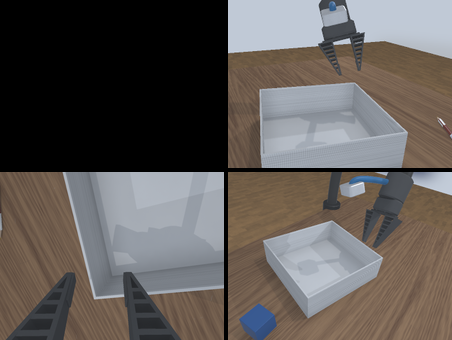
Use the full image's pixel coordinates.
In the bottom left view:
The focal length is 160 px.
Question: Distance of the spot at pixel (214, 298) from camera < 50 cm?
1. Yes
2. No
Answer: 1.

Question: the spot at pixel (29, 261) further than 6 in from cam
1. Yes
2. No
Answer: 1.

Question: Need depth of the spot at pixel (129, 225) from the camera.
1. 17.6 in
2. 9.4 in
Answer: 2.

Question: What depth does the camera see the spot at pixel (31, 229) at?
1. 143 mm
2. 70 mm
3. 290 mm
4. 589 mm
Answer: 3.

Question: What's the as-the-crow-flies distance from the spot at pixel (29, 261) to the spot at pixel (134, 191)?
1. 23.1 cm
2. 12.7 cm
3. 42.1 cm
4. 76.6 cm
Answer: 1.

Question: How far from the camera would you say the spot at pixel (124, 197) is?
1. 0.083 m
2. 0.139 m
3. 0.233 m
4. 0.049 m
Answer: 3.

